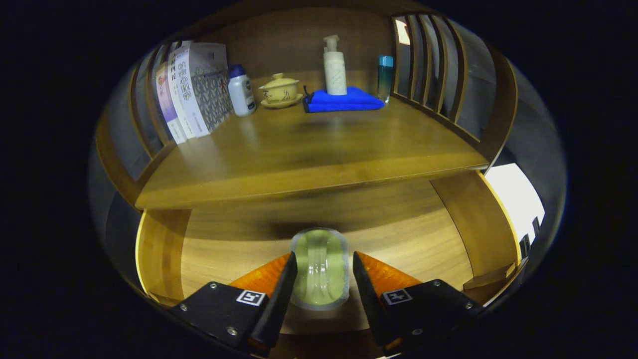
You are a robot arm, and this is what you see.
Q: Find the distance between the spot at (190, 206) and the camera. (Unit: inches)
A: 4.9 inches
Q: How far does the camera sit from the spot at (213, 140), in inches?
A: 8.2 inches
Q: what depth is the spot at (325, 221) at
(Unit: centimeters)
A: 23.4 centimeters
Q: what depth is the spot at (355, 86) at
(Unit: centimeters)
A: 34.1 centimeters
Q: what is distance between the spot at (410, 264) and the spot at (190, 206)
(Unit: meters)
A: 0.280 meters
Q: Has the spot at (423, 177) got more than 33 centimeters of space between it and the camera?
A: No
